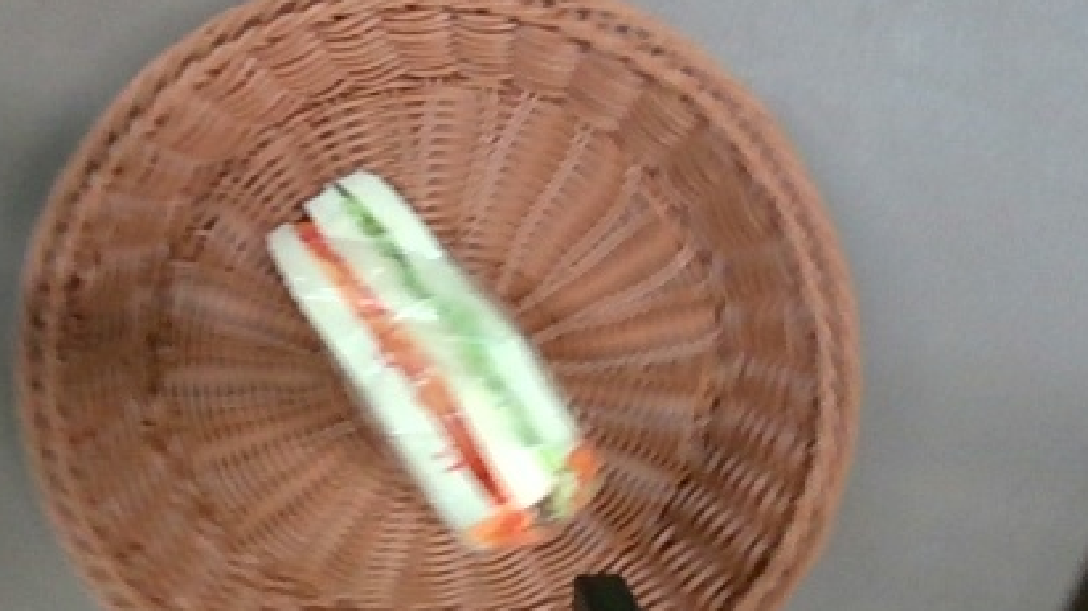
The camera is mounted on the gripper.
> Is the horizontal gap from the basket seen at (181, 477) to the right edge bigger than half the image width?
A) yes B) no
A) yes
> Which one would be too big for the other's tight-fitting case, the basket seen at (181, 477) or the sandwich?
A) the sandwich B) the basket
B) the basket
> Would a sticker reading 'bigger of the pair' be misplaced if it went on the sandwich rather than the basket seen at (181, 477)?
A) no B) yes
B) yes
